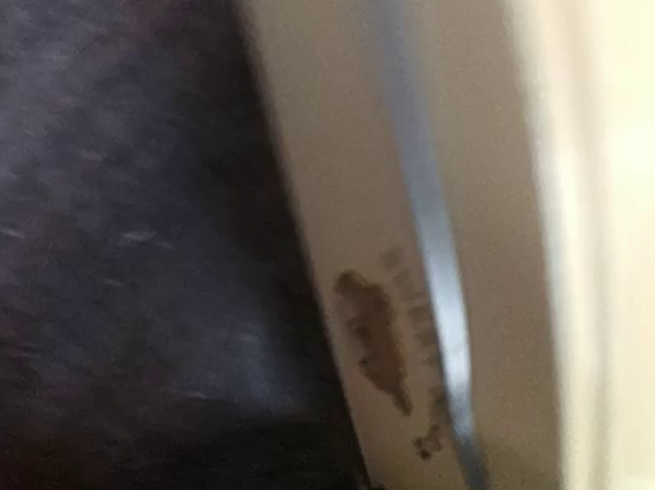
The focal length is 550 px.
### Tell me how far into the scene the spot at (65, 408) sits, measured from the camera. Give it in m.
About 0.072m

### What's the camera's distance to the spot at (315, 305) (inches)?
About 3.4in

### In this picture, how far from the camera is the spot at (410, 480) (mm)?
About 80mm

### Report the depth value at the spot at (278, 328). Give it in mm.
About 84mm

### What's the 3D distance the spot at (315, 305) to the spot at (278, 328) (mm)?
About 7mm

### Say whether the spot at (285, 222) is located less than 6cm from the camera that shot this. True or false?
False

